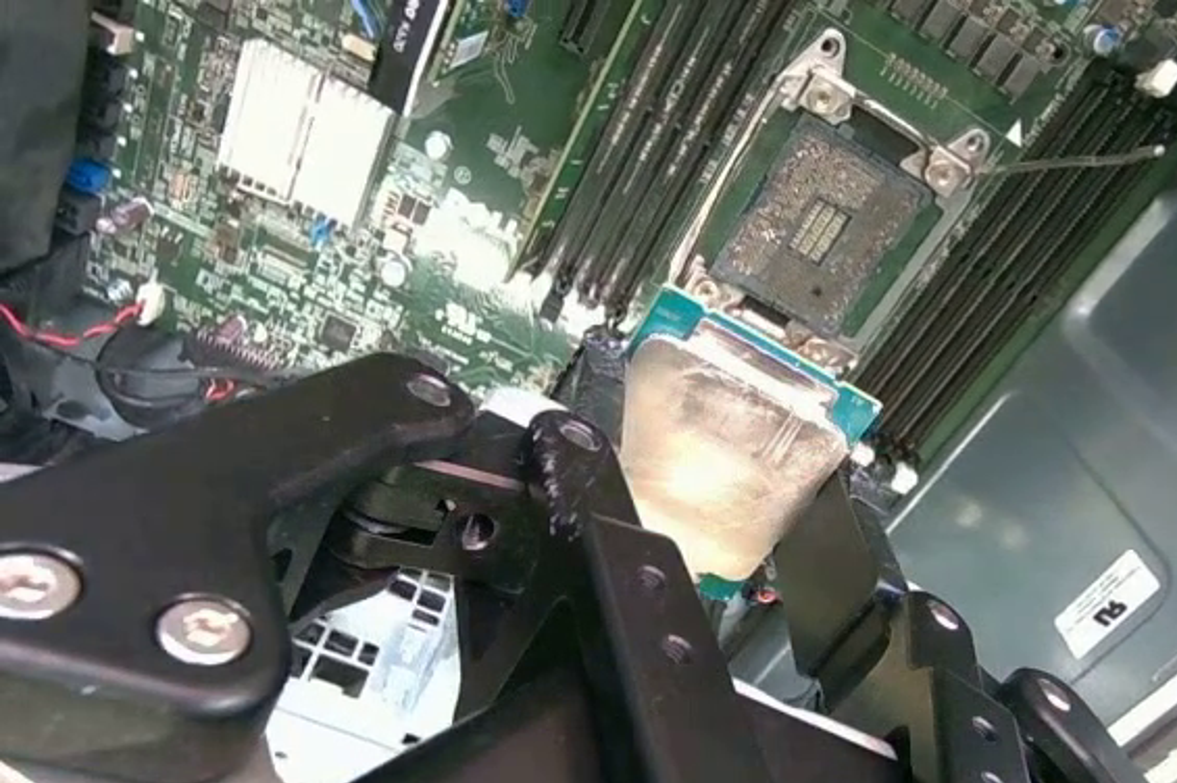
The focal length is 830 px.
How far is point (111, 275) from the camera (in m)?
0.285
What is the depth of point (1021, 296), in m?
0.285
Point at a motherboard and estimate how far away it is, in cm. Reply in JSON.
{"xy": [469, 182], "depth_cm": 26.7}
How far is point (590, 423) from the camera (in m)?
0.118
